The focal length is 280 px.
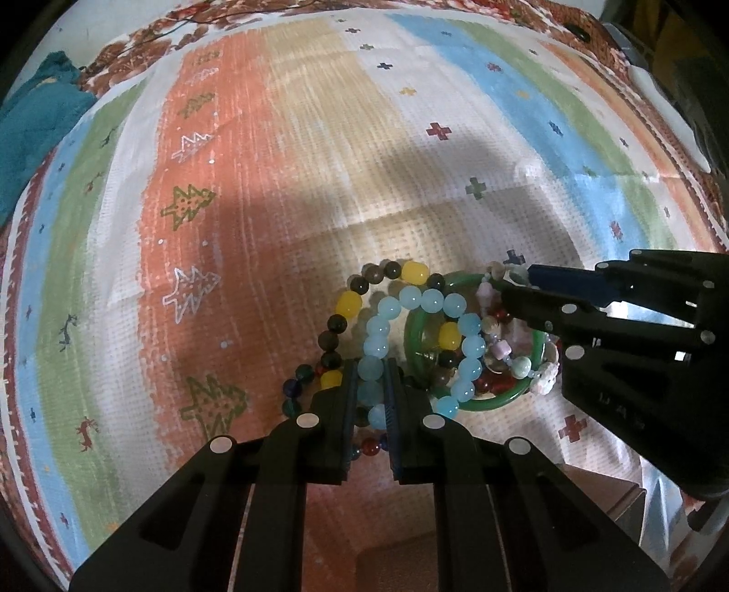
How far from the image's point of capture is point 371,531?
11.1 cm

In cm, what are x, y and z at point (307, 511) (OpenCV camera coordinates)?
(-3.2, 10.7, 11.0)

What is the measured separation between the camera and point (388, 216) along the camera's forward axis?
0.160 m

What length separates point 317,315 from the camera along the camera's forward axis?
142 millimetres

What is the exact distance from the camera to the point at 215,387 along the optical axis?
12.6 centimetres

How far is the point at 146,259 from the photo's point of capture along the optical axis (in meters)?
0.142

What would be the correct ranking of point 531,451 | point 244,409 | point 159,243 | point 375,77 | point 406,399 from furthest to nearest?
point 375,77 → point 159,243 → point 244,409 → point 406,399 → point 531,451

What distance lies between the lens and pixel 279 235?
153mm

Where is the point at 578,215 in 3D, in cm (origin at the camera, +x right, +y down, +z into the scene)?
(16.5, -6.7, 16.8)

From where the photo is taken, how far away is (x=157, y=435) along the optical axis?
0.369 feet

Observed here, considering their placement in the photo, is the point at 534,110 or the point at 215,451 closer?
the point at 215,451

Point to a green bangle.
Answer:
[492, 402]

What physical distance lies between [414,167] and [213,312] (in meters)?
0.154

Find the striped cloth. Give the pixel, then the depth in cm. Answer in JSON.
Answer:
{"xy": [291, 191], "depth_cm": 16.2}

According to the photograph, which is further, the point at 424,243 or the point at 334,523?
the point at 424,243

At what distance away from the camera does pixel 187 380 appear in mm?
125

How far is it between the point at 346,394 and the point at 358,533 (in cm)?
9.1

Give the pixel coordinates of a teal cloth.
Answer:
(32, 131)

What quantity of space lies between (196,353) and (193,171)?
13.4 centimetres

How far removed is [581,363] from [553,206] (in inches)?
6.02

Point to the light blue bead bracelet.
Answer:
(413, 296)
